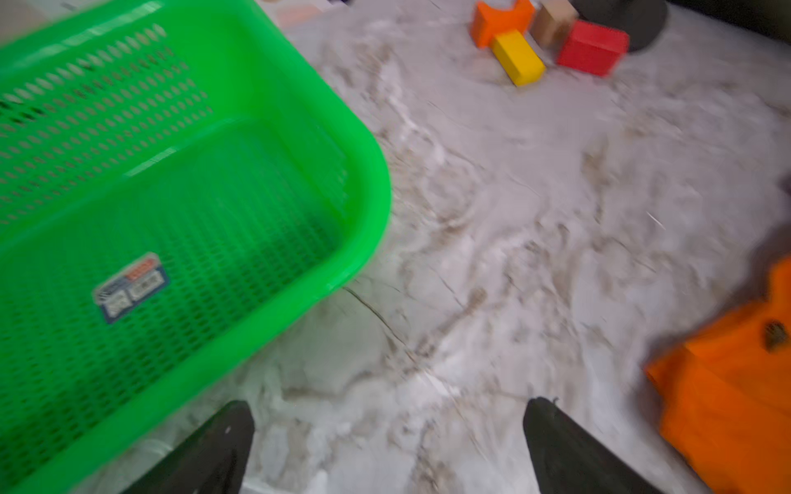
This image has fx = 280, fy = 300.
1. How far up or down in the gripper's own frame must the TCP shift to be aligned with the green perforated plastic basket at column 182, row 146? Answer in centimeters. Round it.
5 cm up
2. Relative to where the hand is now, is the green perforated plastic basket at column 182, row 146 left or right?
left
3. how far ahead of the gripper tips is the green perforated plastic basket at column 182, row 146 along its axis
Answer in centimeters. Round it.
~22 cm
